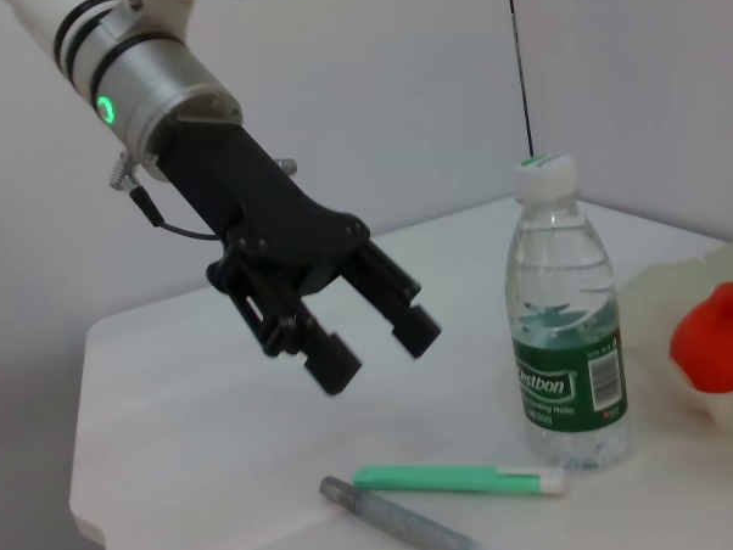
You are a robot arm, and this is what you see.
| the art knife located at (458, 478) camera distance | 41.7 centimetres |
| depth of the point at (104, 538) | 46.0 centimetres |
| the point at (703, 398) z-depth | 40.0 centimetres |
| sensor-to-point at (650, 492) distance | 38.9 centimetres |
| the art knife located at (458, 478) ↔ the point at (650, 492) distance | 10.2 centimetres |
| distance camera to the point at (17, 248) | 82.4 centimetres |
